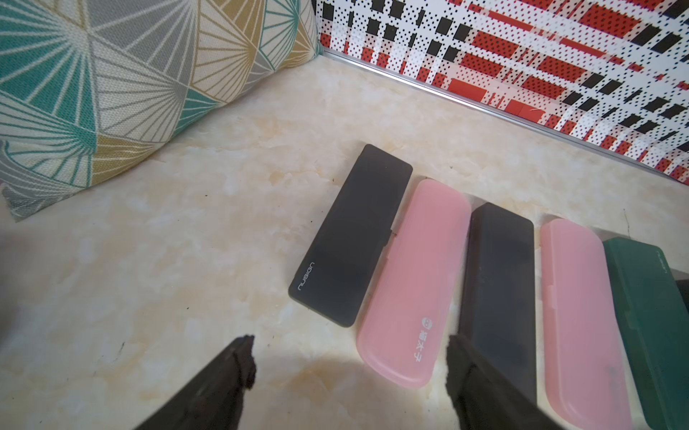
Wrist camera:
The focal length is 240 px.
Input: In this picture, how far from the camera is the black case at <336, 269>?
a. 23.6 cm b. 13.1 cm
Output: a
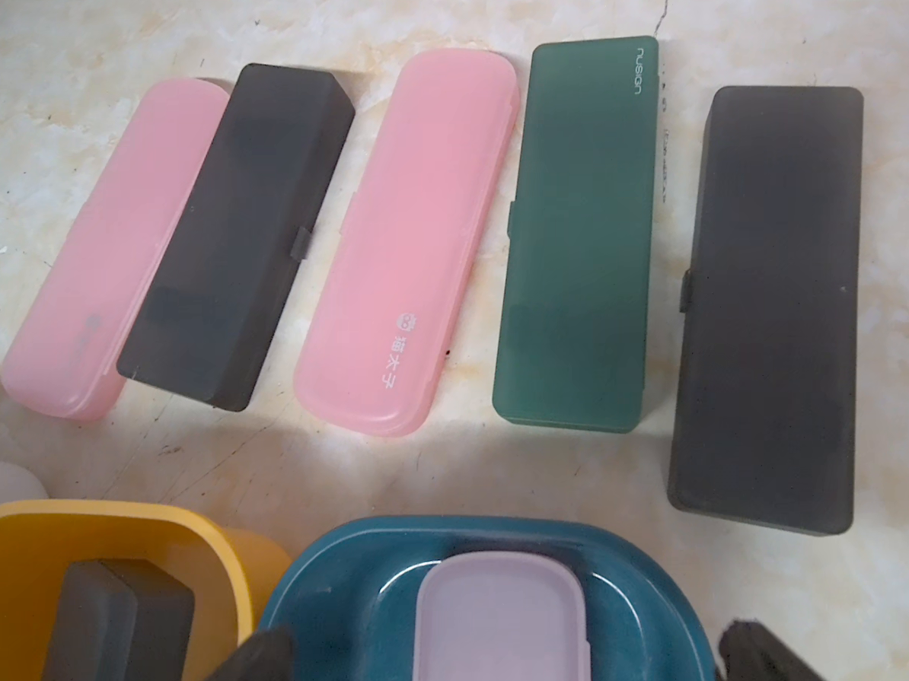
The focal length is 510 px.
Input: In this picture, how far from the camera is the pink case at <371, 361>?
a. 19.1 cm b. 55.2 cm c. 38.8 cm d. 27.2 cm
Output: d
